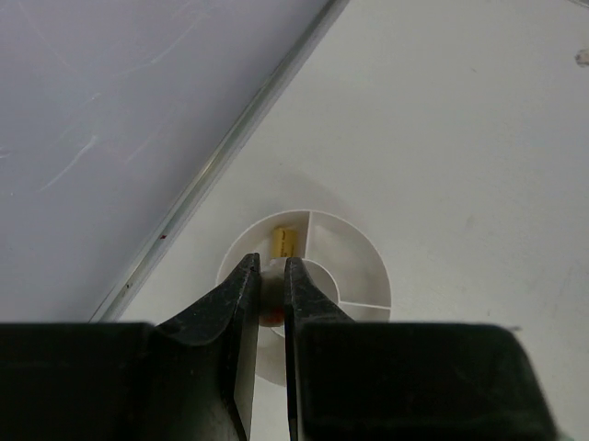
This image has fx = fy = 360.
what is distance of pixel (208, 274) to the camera 16.0 inches
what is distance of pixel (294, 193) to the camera 16.2 inches
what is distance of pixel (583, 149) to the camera 15.1 inches
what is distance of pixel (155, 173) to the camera 15.3 inches
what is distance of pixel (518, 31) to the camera 16.2 inches
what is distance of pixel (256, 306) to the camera 4.8 inches
